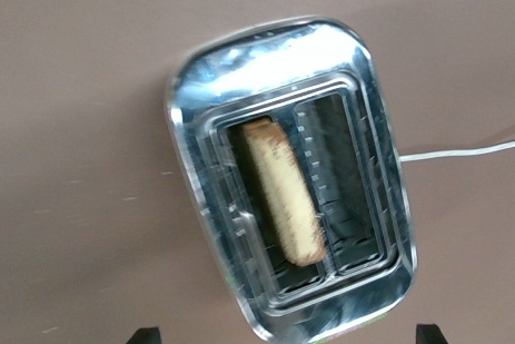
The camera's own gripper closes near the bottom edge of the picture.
> Compared with the jaws, is the toaster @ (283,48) on the left or the right? Return JSON.
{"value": "left"}
> What advance is still needed to bring the fingertips level with the bread, in cm? Roughly is fine. Return JSON.
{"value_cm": 15}
> does the gripper need to shift right to line up with the bread
Return JSON.
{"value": false}
